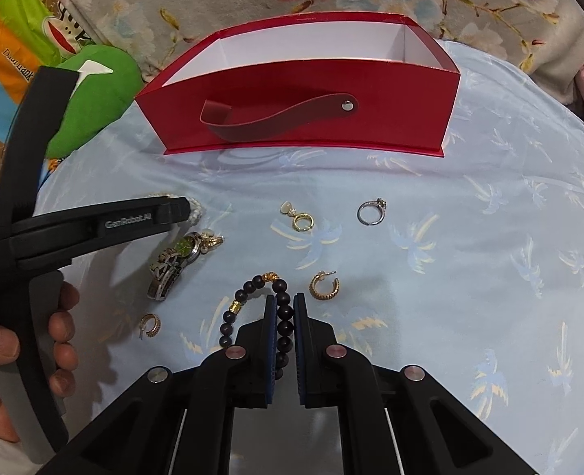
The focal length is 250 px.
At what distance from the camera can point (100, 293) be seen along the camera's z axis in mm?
179

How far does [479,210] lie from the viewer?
0.171 m

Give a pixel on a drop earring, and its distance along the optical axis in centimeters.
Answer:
[300,216], 19.1 centimeters

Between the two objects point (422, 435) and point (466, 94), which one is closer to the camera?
point (422, 435)

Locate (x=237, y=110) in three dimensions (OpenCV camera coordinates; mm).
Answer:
(-52, -123, 219)

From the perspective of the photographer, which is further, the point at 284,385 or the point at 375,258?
the point at 375,258

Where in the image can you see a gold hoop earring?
(324, 286)

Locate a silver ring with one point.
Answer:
(370,212)

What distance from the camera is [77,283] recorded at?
7.49 inches

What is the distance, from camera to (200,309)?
0.160 m

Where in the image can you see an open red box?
(305,118)

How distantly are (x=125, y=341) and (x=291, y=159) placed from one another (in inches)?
8.49

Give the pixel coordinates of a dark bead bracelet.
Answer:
(243, 299)

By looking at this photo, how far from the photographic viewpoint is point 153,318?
16.0cm

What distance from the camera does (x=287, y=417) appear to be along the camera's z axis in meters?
0.115

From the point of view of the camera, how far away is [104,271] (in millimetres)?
193

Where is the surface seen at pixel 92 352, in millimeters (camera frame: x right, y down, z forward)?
(-168, 97, 147)

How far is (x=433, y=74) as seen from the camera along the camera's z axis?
144 mm

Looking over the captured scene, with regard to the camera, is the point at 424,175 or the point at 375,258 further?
the point at 424,175

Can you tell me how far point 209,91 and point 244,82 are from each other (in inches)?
1.51

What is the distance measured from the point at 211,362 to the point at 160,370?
0.056 ft

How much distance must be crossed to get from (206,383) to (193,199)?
190 mm
